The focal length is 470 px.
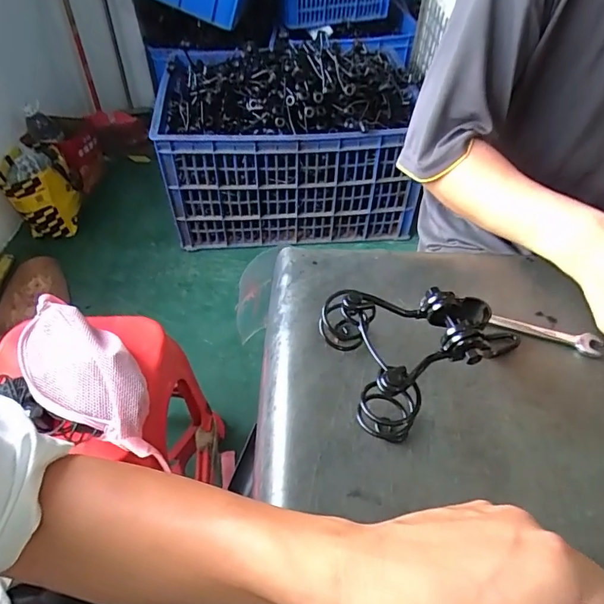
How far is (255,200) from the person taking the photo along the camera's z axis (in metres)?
1.423

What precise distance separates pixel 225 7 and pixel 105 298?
1.036 metres

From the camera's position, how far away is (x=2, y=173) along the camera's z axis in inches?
59.31

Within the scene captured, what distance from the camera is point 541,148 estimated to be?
0.580 metres

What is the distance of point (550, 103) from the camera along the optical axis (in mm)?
531

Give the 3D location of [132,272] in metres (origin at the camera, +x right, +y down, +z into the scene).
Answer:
(-0.551, -0.095, 1.511)

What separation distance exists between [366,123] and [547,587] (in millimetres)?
1225

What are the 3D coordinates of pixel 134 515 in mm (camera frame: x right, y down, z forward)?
(-101, 129, 281)

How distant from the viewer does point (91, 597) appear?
30.8 centimetres

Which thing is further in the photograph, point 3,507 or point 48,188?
point 48,188

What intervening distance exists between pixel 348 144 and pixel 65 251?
0.994 meters

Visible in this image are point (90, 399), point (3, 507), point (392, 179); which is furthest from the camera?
point (392, 179)

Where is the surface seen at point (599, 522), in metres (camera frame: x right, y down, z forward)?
(0.212, 0.157, 0.332)

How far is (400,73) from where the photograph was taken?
1.420 m

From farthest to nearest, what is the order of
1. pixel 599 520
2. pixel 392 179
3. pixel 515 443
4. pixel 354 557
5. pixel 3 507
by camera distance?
pixel 392 179 → pixel 515 443 → pixel 599 520 → pixel 3 507 → pixel 354 557

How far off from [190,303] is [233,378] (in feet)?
1.014

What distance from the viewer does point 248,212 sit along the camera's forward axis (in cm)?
145.0

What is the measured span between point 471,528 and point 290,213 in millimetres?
1333

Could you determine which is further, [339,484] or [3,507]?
[339,484]

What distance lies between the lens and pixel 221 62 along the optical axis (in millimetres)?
1499

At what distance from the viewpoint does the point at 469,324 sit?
0.363 meters

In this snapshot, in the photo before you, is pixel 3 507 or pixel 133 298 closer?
pixel 3 507

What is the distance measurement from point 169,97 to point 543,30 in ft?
4.133
